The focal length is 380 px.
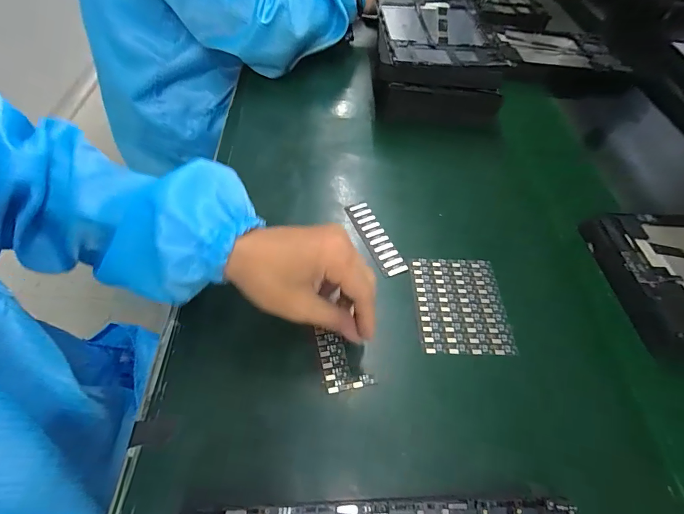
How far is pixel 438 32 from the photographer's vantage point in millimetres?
520

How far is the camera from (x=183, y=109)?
0.63m

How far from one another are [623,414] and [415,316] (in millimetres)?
213

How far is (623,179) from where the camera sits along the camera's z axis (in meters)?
0.53

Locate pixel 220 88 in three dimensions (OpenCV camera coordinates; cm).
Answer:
(-20.7, -28.6, 64.1)

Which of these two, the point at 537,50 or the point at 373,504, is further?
the point at 537,50

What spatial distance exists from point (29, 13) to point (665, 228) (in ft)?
4.53

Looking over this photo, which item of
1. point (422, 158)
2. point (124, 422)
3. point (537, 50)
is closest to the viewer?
point (124, 422)

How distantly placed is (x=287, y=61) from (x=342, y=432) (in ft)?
1.61

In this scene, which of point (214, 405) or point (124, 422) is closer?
point (214, 405)

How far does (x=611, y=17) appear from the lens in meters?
0.91

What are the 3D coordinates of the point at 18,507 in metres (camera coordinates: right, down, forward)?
(-0.207, 0.160, 0.241)

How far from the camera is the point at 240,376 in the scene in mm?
300

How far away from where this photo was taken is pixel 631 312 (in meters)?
0.36

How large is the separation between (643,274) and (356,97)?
40.5 centimetres

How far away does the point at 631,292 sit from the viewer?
1.205 ft

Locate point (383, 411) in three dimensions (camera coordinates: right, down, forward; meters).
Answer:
(0.032, 0.118, 0.289)

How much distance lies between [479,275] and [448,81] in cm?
26.1

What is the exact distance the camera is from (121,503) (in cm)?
24.3

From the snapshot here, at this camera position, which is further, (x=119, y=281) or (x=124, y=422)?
(x=124, y=422)

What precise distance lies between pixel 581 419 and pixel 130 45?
763mm

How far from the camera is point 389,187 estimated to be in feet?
1.46

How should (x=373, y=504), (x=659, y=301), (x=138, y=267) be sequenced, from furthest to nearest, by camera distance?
(x=659, y=301)
(x=138, y=267)
(x=373, y=504)
